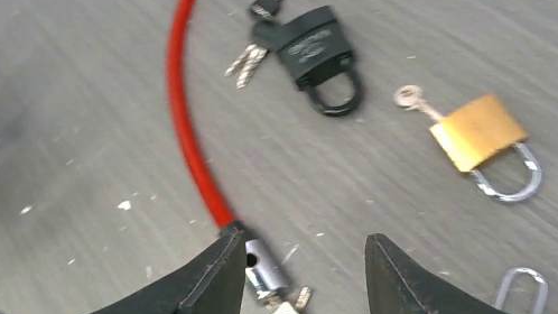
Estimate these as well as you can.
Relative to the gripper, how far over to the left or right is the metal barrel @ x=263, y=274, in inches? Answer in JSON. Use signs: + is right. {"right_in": -1.1}
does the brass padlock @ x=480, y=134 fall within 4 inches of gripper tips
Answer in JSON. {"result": false}
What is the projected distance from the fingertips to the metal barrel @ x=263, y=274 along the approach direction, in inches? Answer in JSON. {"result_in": 2.3}
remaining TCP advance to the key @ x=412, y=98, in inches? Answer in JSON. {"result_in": 6.9}
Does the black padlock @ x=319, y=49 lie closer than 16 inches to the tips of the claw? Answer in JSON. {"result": true}
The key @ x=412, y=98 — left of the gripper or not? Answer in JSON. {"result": false}
